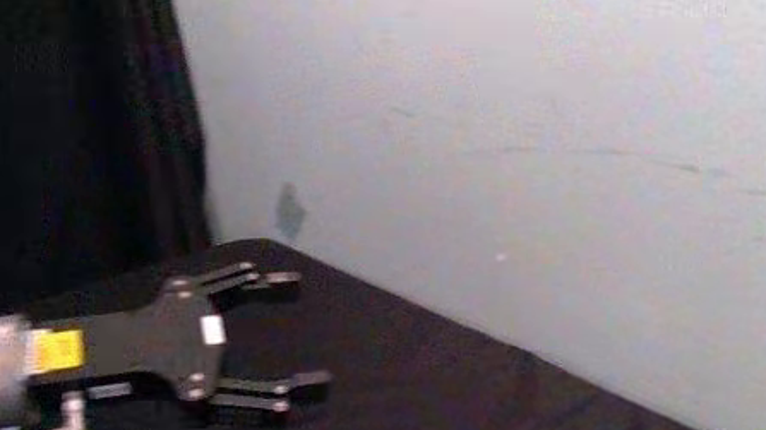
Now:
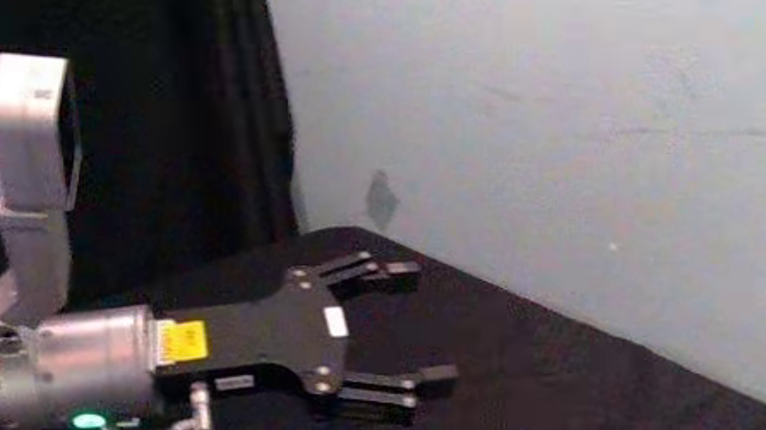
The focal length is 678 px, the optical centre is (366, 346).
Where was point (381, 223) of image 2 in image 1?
[290, 235]
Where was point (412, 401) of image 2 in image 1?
[284, 406]
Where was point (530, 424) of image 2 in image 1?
[420, 428]
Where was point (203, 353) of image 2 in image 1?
[77, 362]
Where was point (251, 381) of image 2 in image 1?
[128, 388]
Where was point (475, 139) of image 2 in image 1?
[374, 153]
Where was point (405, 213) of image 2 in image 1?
[312, 225]
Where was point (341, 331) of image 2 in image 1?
[218, 339]
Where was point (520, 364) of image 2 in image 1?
[414, 370]
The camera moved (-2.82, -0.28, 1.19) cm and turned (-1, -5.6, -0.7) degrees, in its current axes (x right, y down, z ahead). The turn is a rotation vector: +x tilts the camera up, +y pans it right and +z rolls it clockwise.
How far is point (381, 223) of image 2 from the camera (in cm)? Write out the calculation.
In image 1: (290, 235)
Lens distortion: small
Corrected for the turn = (290, 235) rotated by (1, 5.6, 0.7) degrees = (358, 223)
Shift in x = 358 - 381 = -23 px
Pixels from centre = 358 - 366 = -8 px
Depth = (focal length * move right - pixels from centre * move ahead) / shift = (678 * (-2.82) - (-8) * 1.19) / (-23) = (-1911.96 - (-9.52)) / (-23) = -1902.44 / (-23) = 82.7 cm
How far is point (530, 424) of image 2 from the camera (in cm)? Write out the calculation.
In image 1: (420, 428)
Lens distortion: small
Corrected for the turn = (420, 428) rotated by (1, 5.6, 0.7) degrees = (486, 418)
Shift in x = 486 - 530 = -44 px
Pixels from centre = 486 - 366 = 120 px
Depth = (focal length * move right - pixels from centre * move ahead) / shift = (678 * (-2.82) - 120 * 1.19) / (-44) = (-1911.96 - 142.8) / (-44) = -2054.76 / (-44) = 46.7 cm
